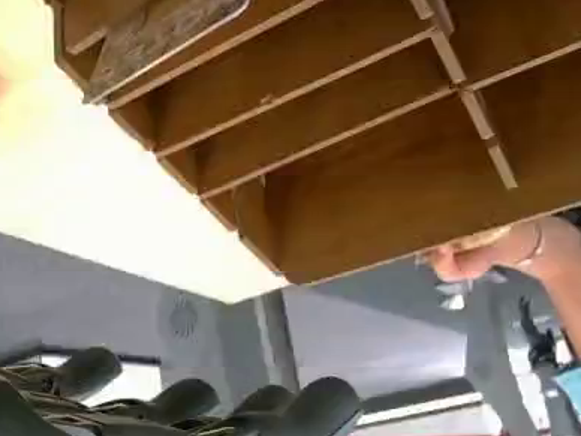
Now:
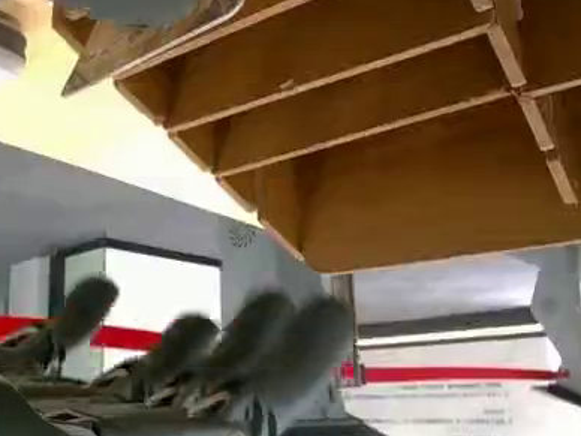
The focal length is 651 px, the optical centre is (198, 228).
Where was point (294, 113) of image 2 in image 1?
[268, 132]
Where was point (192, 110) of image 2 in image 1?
[179, 133]
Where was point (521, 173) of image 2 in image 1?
[462, 175]
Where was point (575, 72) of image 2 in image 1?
[503, 66]
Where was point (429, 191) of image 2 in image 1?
[388, 198]
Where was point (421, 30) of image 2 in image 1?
[377, 40]
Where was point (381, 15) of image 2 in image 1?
[340, 34]
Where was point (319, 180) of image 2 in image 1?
[289, 200]
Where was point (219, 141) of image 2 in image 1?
[201, 165]
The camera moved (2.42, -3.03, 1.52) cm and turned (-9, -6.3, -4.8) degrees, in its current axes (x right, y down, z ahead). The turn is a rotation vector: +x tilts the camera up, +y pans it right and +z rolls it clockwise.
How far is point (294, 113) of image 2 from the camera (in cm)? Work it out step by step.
In image 1: (268, 132)
Lens distortion: small
With the camera's turn undone = (268, 132) rotated by (9, 6.3, 4.8) degrees = (358, 31)
Disparity in y = 31 - 113 = -82 px
Pixels from centre = 31 - 228 = -197 px
Depth = (focal length * move down - pixels from centre * move ahead) / disparity = (651 * (-3.03) - (-197) * 1.52) / (-82) = (-1972.53 - (-299.44)) / (-82) = -1673.09 / (-82) = 20.4 cm
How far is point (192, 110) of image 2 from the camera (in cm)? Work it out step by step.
In image 1: (179, 133)
Lens distortion: small
With the camera's turn undone = (179, 133) rotated by (9, 6.3, 4.8) degrees = (264, 26)
Disparity in y = 26 - 110 = -84 px
Pixels from centre = 26 - 228 = -202 px
Depth = (focal length * move down - pixels from centre * move ahead) / disparity = (651 * (-3.03) - (-202) * 1.52) / (-84) = (-1972.53 - (-307.04)) / (-84) = -1665.49 / (-84) = 19.8 cm
